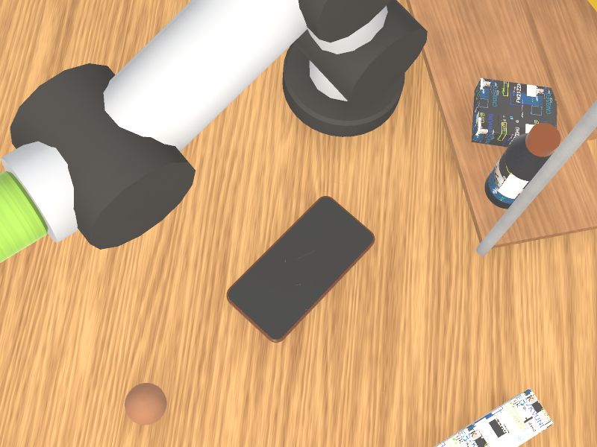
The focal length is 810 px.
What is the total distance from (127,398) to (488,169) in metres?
0.454

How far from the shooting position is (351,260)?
851mm

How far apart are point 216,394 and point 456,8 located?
20.96 inches

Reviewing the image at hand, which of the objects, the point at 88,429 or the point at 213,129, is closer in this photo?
the point at 88,429

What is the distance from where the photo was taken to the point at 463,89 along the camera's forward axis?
928 mm

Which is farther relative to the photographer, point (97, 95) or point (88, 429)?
point (88, 429)

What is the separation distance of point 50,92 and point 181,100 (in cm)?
10.4

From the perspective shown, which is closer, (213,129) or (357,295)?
(357,295)

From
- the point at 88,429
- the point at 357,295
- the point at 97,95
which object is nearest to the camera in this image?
the point at 97,95

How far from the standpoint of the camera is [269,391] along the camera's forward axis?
0.807 m

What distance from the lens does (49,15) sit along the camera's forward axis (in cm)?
94.6

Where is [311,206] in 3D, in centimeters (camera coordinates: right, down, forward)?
(1.4, -1.8, 87.1)

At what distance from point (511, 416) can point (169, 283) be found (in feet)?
1.200

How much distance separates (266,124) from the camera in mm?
911

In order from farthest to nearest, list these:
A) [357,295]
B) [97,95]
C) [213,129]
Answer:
[213,129] → [357,295] → [97,95]

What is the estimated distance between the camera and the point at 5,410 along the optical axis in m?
0.787

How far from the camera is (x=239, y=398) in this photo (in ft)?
2.634

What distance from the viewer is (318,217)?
86.6 centimetres

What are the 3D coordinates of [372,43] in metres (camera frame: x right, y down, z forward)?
(0.070, -0.172, 0.770)

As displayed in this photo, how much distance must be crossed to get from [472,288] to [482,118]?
187 mm

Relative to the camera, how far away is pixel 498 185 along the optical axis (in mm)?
845

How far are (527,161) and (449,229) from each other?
0.425ft

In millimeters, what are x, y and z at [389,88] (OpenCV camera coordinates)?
(101, -150, 895)
